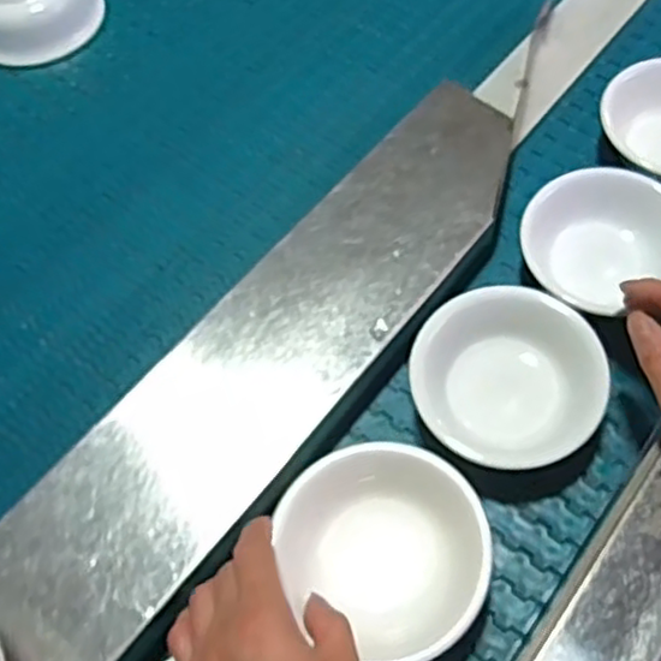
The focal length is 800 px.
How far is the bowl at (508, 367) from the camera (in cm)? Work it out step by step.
Endpoints: (408, 377), (610, 377)
Actual size ≈ 12.0 cm
Size in the image = 610 - 408 = 202 px
Distance from the camera = focal length · actual size / size in the image = 800 · 12.0 / 202 = 47.5 cm
